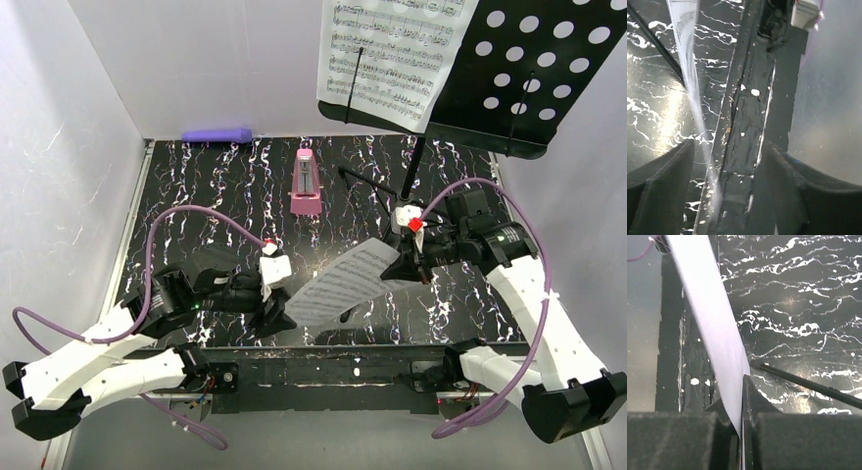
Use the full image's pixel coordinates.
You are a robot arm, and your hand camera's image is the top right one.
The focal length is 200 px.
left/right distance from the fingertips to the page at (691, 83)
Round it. Left: 8 centimeters
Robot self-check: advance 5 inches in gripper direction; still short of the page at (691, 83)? Yes
